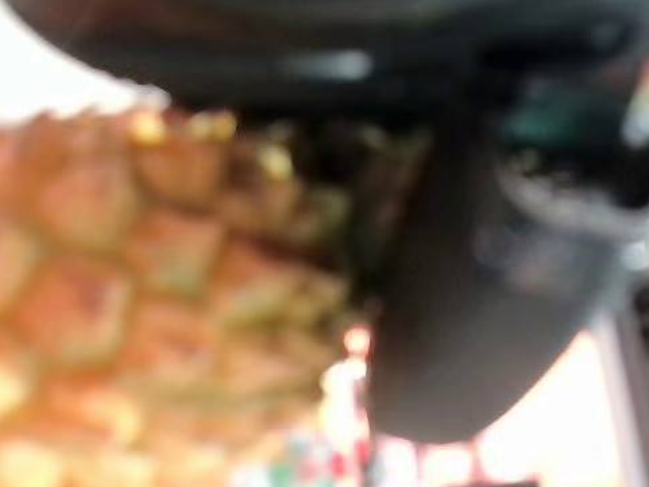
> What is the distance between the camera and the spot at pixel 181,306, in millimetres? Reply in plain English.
The spot at pixel 181,306 sits 67 mm from the camera.
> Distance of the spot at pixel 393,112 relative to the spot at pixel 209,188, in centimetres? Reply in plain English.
The distance from the spot at pixel 209,188 to the spot at pixel 393,112 is 3.3 cm.
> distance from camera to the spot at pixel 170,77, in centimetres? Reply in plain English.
Seen from the camera, the spot at pixel 170,77 lies at a depth of 6.2 cm.
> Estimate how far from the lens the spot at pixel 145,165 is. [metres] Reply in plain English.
In camera coordinates, the spot at pixel 145,165 has a depth of 0.071 m.
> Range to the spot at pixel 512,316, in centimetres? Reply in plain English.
From where the picture was taken, the spot at pixel 512,316 is about 5.6 cm away.
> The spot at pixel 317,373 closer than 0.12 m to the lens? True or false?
true
